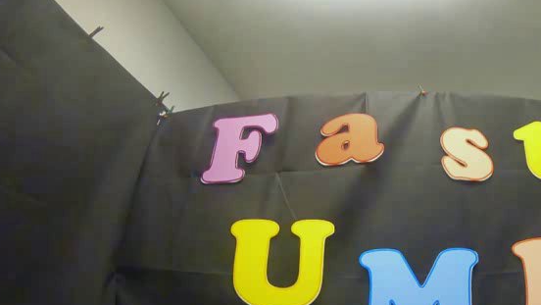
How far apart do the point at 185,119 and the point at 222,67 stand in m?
1.741

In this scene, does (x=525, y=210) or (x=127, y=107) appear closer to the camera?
(x=525, y=210)

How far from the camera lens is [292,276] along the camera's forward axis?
904 millimetres

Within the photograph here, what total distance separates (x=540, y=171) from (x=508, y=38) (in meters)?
1.839

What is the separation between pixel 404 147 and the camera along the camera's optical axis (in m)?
1.052

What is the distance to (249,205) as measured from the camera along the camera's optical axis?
1.115 metres

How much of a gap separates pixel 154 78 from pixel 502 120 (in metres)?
2.194

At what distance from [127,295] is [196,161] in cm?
66.1

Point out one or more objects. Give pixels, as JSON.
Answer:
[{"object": "cloth wall", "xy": [12, 272]}]

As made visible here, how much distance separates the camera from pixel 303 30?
2.548 m

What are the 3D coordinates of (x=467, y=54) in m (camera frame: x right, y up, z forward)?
(1.473, 1.054, 2.208)

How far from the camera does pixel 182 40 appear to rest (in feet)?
8.612

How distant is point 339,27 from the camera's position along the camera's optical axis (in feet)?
7.995

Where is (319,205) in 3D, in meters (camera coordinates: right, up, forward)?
(0.156, -0.196, 1.021)

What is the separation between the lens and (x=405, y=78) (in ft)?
8.658

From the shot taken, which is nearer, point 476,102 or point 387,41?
point 476,102

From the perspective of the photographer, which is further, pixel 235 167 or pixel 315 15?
pixel 315 15

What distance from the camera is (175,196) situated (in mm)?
1240
